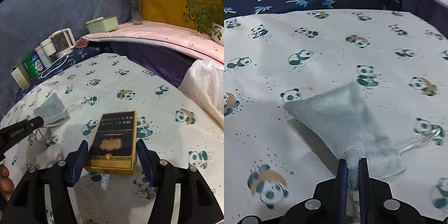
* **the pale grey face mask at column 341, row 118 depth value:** 0.153 m
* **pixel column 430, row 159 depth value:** 0.174 m
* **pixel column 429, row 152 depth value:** 0.178 m
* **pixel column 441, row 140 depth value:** 0.187 m
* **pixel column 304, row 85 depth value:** 0.220 m
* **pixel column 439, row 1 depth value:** 0.404 m
